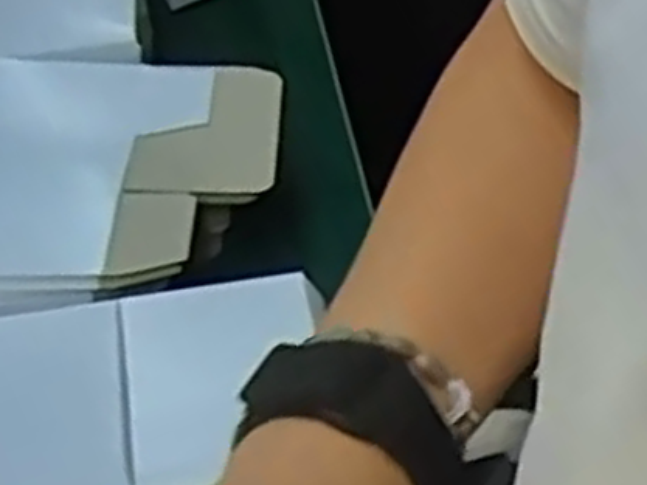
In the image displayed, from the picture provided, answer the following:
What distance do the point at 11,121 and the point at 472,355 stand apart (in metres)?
0.355

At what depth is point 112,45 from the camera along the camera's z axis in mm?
638

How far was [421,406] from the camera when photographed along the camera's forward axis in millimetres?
290

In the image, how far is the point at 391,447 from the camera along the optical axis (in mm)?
281

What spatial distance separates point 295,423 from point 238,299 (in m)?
0.234

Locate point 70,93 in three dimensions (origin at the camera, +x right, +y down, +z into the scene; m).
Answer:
(-0.129, -0.077, 0.614)

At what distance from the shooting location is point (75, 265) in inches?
20.95

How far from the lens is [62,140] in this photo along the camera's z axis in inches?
23.42

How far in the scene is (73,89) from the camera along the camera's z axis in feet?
2.023

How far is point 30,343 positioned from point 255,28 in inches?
12.45

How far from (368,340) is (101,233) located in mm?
271

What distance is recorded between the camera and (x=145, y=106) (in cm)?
60.9

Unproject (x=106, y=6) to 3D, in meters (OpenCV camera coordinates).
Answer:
(-0.118, -0.129, 0.652)

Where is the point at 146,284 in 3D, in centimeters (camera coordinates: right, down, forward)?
(-7.8, 1.9, 52.8)

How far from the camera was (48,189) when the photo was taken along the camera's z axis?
566 mm

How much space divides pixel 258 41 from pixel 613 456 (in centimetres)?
58.5

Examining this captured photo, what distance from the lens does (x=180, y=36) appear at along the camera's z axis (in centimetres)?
74.7
